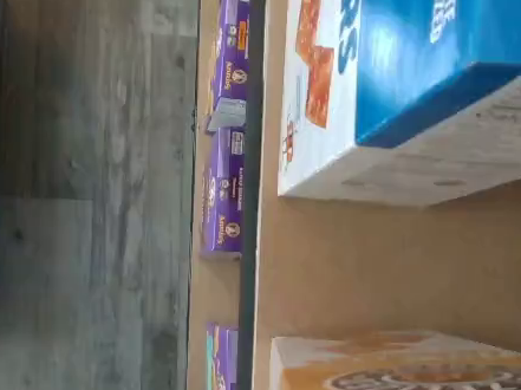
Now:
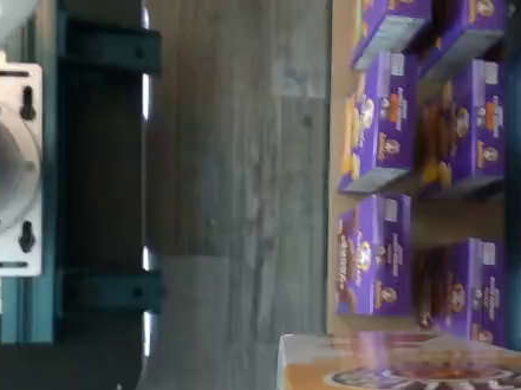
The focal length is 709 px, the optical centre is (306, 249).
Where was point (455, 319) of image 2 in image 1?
hidden
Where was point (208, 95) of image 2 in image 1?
[71, 29]
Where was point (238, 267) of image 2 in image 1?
[101, 211]
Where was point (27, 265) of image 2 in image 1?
out of view
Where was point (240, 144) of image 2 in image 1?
[105, 82]
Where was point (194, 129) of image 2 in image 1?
[55, 64]
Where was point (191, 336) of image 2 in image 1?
[50, 281]
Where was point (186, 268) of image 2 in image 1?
[44, 211]
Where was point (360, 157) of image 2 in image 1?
[214, 91]
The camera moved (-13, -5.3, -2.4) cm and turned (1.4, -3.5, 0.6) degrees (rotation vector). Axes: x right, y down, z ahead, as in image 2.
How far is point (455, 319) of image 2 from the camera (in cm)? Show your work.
In image 1: hidden, so can't triangulate
Depth by eye ≈ 87.1 cm
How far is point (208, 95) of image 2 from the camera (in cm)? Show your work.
In image 1: (71, 29)
Lens distortion: small
With the camera's turn undone = (71, 29) rotated by (-1.4, 3.5, -0.6) degrees = (118, 54)
Disparity in x = 118 - 208 = -90 px
Pixels from centre = 118 - 306 = -188 px
Depth = (focal length * move right - pixels from centre * move ahead) / disparity = (709 * (-13) - (-188) * (-2.4)) / (-90) = (-9217 - 451.2) / (-90) = -9668.2 / (-90) = 107.4 cm
